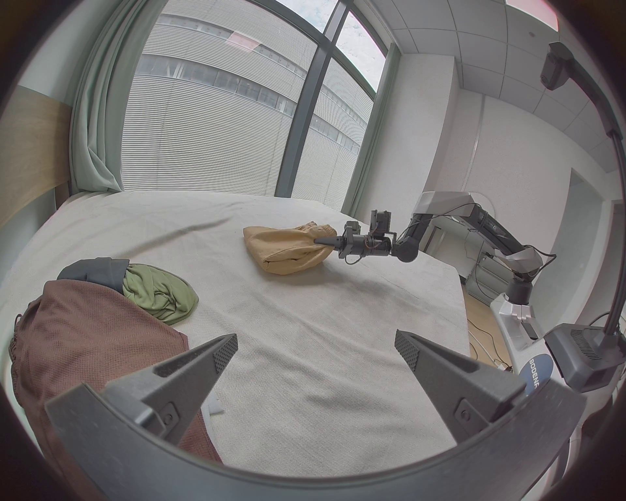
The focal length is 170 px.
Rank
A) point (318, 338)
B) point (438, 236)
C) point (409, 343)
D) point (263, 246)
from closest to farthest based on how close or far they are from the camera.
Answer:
point (409, 343)
point (318, 338)
point (263, 246)
point (438, 236)

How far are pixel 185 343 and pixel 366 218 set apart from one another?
225.7 cm

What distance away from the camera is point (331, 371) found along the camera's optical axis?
0.704ft

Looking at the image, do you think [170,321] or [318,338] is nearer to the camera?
[170,321]

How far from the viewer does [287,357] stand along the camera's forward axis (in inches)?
8.62

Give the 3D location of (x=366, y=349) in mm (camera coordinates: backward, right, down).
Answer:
(-264, 94, 174)

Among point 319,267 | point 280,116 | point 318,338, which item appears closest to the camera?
point 318,338

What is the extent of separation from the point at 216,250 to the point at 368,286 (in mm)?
425

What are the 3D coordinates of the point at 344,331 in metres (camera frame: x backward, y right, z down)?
(-0.293, 0.059, 0.151)

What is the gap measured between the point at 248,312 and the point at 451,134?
3195mm

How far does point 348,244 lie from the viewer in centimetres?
43.1

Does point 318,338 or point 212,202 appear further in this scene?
point 212,202

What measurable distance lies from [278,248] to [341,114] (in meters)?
1.887

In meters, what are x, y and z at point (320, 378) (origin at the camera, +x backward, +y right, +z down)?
(-0.200, 0.011, 0.177)

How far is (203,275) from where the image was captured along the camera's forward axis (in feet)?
1.017

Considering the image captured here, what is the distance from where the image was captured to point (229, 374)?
170 millimetres

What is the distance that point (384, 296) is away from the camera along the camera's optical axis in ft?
1.422

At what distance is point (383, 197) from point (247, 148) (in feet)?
5.430

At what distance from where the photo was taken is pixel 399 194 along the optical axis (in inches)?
74.12

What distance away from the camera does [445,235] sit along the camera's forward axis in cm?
211.7

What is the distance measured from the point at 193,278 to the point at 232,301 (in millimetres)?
102

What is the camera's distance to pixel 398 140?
1711 millimetres

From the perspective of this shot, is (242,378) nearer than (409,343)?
No
